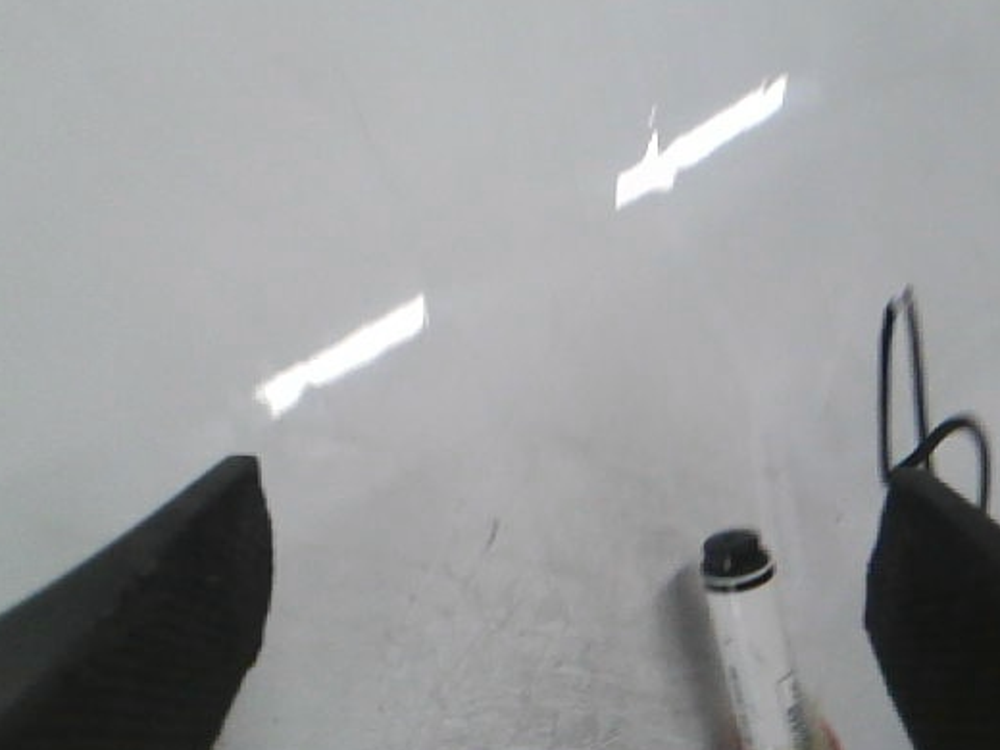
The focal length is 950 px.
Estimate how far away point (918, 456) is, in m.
0.272
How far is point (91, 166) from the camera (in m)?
0.174
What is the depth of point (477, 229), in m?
0.211
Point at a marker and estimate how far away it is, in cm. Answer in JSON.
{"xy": [739, 572], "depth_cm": 20.9}
